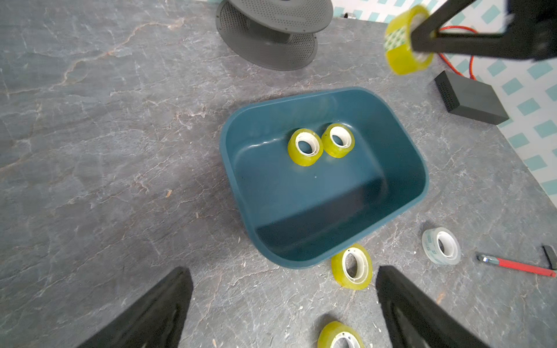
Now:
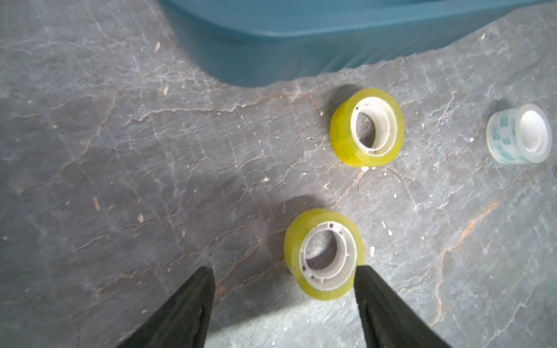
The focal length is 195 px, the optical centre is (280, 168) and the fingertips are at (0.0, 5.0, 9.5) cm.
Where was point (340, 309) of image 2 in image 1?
out of view
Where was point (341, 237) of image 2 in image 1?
[350, 341]
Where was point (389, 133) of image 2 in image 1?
[364, 265]
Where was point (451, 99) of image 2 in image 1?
[396, 229]
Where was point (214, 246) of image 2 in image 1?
out of view
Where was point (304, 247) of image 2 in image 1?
out of view
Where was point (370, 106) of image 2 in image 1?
[350, 251]
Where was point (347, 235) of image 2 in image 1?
[353, 339]
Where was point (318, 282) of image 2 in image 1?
out of view
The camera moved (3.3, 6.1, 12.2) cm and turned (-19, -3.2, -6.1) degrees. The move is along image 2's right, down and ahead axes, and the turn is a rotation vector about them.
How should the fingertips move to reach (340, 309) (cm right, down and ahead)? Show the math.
In image 1: out of view, so can't triangulate
Estimated depth ≈ 12.9 cm
Right of the camera ≈ 4.0 cm
Down from the camera ≈ 8.8 cm
Offset = (right, down, depth) − fingertips = (4.0, 8.8, 12.9) − (0.0, 5.0, 9.5) = (4.0, 3.8, 3.4) cm
Between the fingers? no
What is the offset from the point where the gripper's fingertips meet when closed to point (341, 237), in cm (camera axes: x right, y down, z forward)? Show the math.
In image 1: (350, 341)
Lens distortion: small, but non-square pixels can throw off triangulation
Estimated depth ≈ 11.8 cm
Right of the camera ≈ 3.7 cm
Down from the camera ≈ 3.9 cm
Offset = (right, down, depth) − fingertips = (3.7, 3.9, 11.8) − (0.0, 5.0, 9.5) = (3.7, -1.1, 2.3) cm
Between the fingers? no
